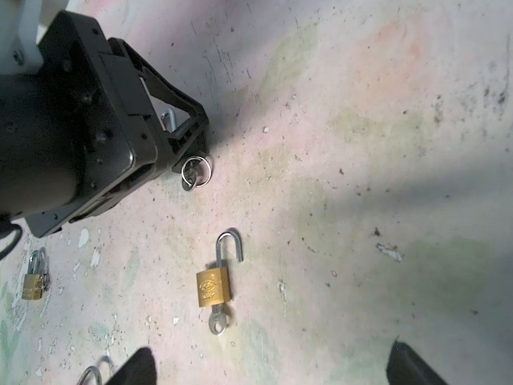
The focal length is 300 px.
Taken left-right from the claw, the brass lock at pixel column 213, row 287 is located 0.031 m to the left.
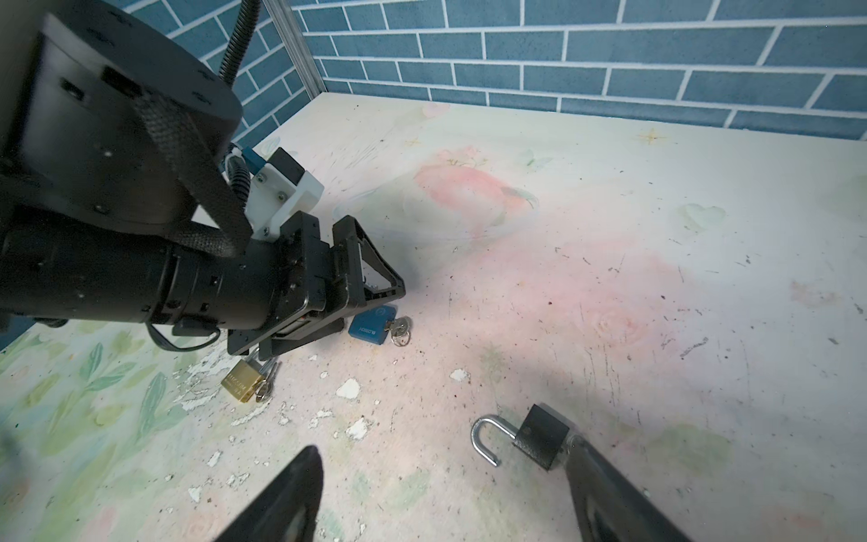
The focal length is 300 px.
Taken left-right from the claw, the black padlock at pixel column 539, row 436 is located 0.071 m to the right.
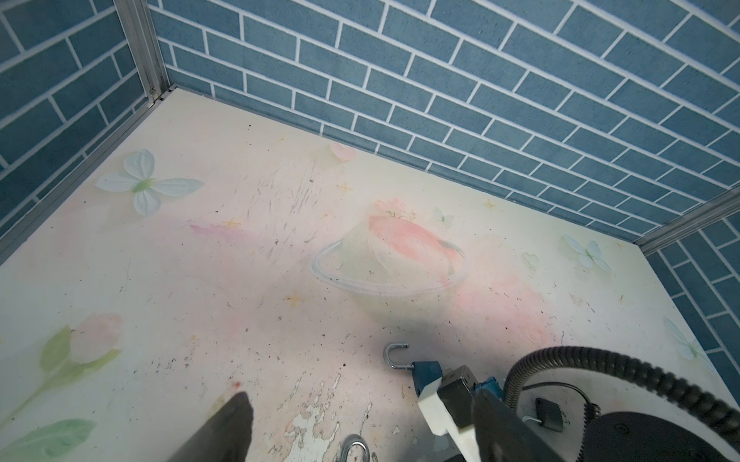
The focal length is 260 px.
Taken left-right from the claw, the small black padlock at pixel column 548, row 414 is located 0.251 m to the right.
